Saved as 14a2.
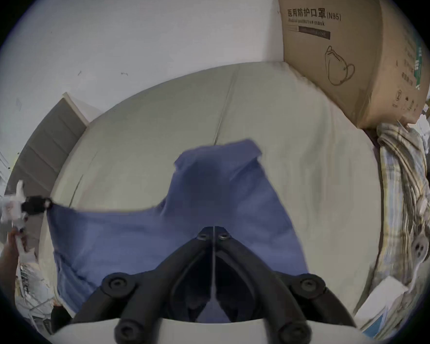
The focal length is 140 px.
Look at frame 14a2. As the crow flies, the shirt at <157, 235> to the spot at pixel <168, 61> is 80.7 cm.
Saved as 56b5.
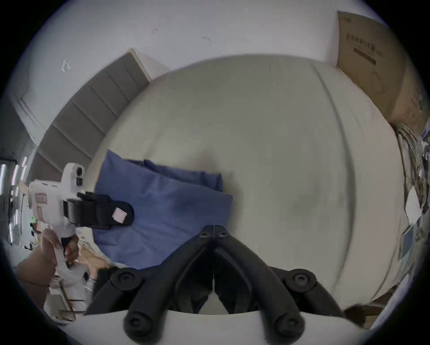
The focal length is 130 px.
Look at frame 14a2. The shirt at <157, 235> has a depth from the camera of 19.9 cm.
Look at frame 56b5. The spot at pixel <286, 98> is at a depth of 28.6 cm.
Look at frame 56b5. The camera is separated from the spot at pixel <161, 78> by 74.3 cm.
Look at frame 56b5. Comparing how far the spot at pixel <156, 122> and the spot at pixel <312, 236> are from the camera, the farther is the spot at pixel <156, 122>.
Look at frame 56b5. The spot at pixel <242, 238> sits 17.2 cm from the camera.
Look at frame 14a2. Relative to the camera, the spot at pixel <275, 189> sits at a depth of 19.6 cm.
